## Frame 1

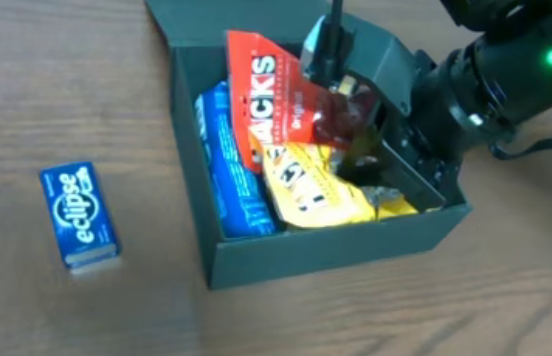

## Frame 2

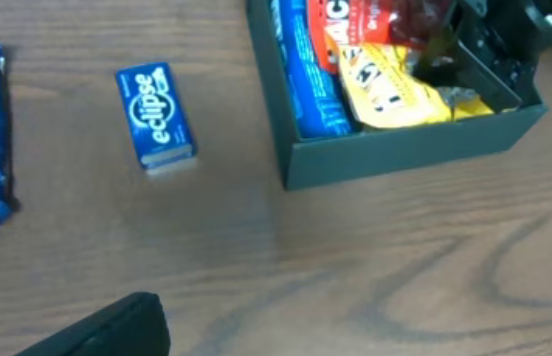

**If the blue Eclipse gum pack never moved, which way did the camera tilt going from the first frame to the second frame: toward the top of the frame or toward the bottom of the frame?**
toward the bottom of the frame

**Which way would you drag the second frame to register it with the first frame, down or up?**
down

